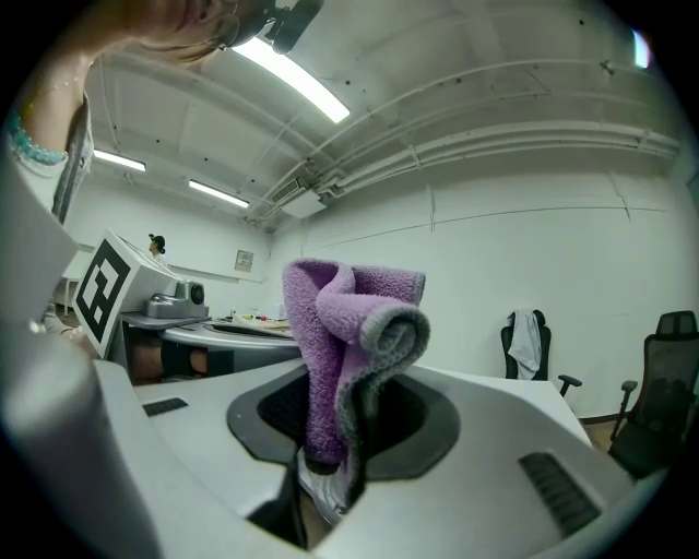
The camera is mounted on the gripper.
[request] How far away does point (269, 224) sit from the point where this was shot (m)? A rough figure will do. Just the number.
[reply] 4.34
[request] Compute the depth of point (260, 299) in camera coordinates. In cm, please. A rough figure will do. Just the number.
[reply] 438
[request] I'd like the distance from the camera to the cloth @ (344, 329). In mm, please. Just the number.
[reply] 69
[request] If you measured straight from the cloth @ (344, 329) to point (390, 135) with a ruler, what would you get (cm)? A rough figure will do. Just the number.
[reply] 257
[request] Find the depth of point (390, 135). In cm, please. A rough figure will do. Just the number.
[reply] 174
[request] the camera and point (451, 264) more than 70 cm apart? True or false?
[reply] true
